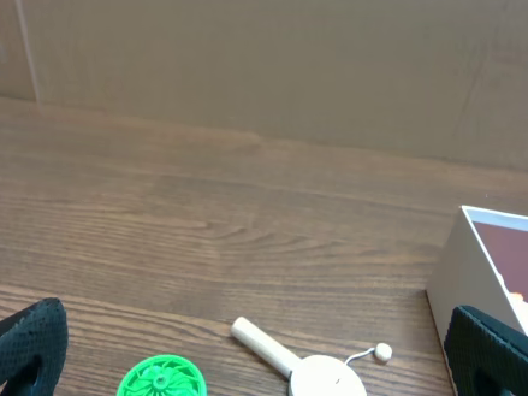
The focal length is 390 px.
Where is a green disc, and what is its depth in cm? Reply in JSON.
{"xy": [166, 376], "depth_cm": 23.3}
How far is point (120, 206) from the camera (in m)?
0.416
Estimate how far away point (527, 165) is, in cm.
60.0
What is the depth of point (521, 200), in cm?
52.1
